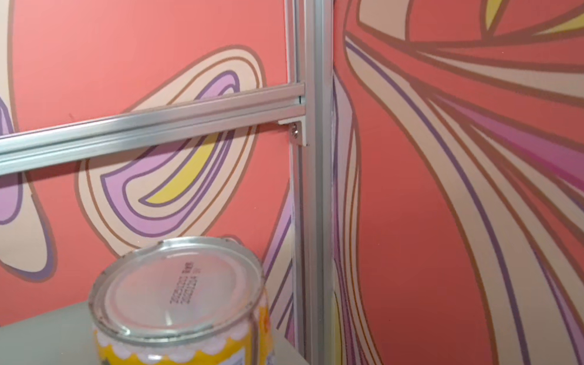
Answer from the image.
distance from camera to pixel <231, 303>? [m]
0.126
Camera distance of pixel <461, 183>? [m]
0.325
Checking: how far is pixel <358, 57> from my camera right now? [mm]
396
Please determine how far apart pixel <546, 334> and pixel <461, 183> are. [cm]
9.7
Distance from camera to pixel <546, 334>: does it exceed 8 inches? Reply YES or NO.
YES
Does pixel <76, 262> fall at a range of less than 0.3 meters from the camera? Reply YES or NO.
NO
